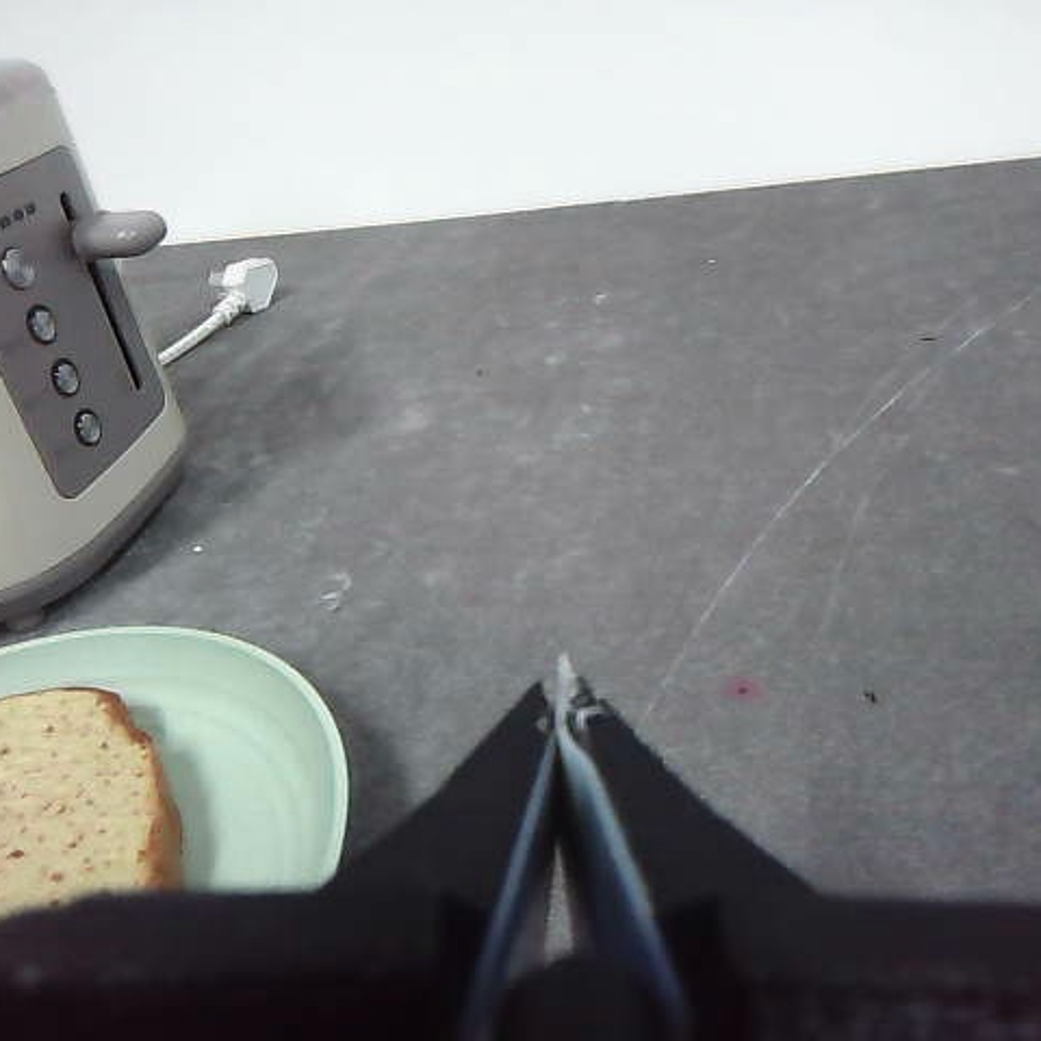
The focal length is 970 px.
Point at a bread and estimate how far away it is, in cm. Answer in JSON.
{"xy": [27, 801], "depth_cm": 27.1}
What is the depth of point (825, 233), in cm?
63.1
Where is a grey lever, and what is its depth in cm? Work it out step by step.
Location: (103, 237)
Opposite edges: (72, 239), (166, 227)
Span in pixels = √((166 - 72)² + (239 - 227)²) = 95 px
True span ≈ 3.4 cm
Distance from the camera = focal length × true span / span in pixels = 970 × 3.4 / 95 = 34.7 cm
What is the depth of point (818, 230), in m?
0.636
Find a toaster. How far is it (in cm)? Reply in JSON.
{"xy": [16, 421], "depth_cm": 34.2}
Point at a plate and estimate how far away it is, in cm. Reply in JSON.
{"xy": [243, 727], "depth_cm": 30.3}
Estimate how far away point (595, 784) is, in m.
0.098
